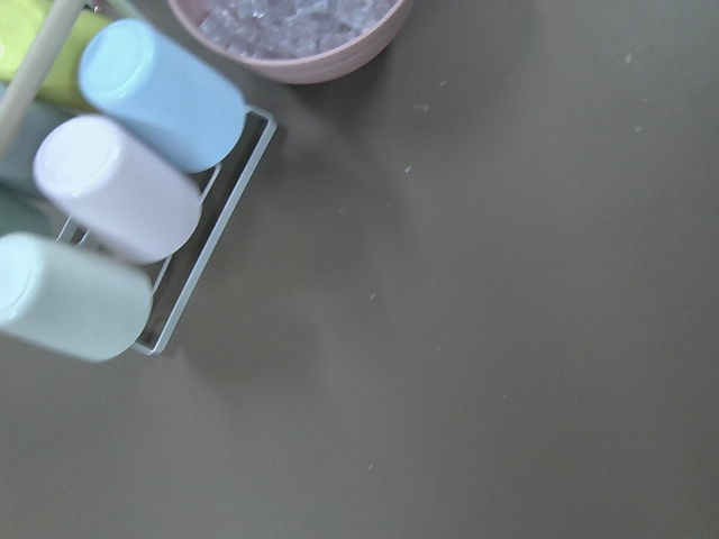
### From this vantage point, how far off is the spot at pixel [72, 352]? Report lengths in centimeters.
approximately 33.2 cm

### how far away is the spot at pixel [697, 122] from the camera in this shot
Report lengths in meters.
approximately 0.392 m

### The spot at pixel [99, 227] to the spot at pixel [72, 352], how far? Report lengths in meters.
approximately 0.083 m

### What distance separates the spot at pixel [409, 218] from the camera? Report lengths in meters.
approximately 0.419 m

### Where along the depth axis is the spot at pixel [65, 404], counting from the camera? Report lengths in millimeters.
approximately 448 mm

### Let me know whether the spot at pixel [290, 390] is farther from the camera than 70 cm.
no

